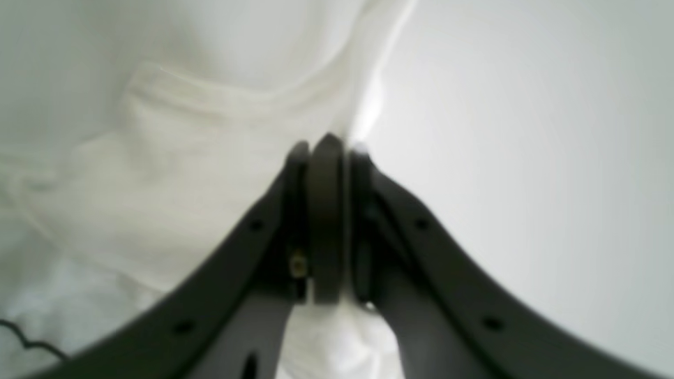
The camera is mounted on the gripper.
Q: does the camera sit more than 10 centimeters from the surface at 218,150
Return a boolean.
A: true
Q: does the camera sit more than 37 centimeters from the surface at 169,224
Return a boolean.
A: false
Q: does the camera sit more than 9.8 centimeters from the surface at 411,39
Return a boolean.
A: true
Q: does the camera sit more than 33 centimeters from the surface at 79,68
Return a boolean.
A: false
